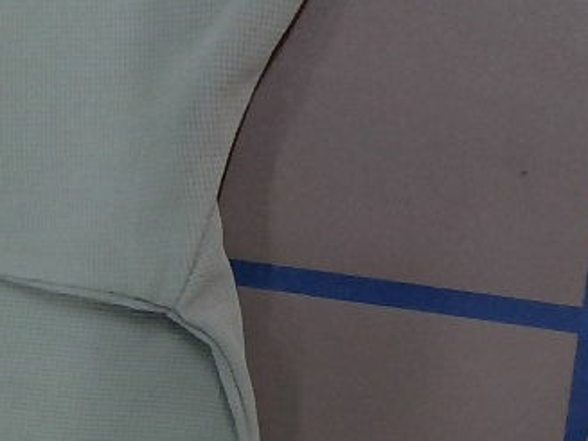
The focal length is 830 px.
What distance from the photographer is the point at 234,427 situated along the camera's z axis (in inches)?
12.60

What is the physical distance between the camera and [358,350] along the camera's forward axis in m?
0.32

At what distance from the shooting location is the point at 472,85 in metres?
0.31

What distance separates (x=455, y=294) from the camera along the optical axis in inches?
12.17

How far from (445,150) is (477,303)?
0.06m

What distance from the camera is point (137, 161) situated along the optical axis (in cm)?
32.8

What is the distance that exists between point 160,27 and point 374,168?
0.10 m

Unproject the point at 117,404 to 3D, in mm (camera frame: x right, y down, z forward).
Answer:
(-67, 70, 330)

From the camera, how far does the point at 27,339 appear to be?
337 millimetres

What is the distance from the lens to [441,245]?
1.019 feet

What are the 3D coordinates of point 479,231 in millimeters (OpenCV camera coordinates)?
(70, 4, 308)

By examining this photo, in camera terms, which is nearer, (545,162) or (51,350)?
(545,162)

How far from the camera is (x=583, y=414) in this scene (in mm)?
299

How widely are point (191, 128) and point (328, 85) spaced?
0.05m

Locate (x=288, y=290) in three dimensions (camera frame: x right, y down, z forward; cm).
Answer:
(-0.2, 2.7, 32.1)

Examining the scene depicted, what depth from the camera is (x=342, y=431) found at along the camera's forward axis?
0.32 metres

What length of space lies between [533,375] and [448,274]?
4.9 cm

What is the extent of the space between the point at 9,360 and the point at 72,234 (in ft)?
0.18

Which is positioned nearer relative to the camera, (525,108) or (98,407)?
(525,108)

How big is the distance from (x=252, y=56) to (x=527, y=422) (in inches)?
6.77

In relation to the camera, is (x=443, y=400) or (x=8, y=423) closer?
(x=443, y=400)
